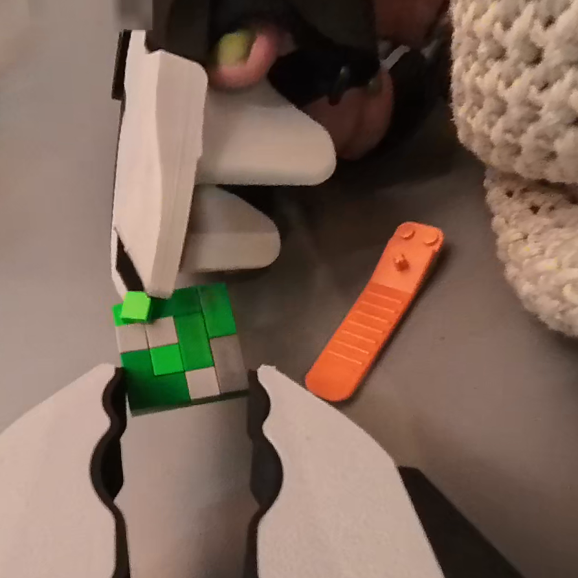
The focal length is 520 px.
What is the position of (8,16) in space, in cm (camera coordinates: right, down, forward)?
(-22.0, -20.3, 42.4)

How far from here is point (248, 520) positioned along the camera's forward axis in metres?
0.146

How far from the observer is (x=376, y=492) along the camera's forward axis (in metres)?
0.087

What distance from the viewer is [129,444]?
0.167 m

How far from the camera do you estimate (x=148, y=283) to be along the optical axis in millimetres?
129

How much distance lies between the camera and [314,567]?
2.74 inches

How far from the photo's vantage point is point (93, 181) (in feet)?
0.887

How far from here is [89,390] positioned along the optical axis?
105mm

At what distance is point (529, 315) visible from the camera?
0.188m

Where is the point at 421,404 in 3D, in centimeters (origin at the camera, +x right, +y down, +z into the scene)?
(3.9, 3.8, 16.9)

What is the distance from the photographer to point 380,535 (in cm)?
7.8
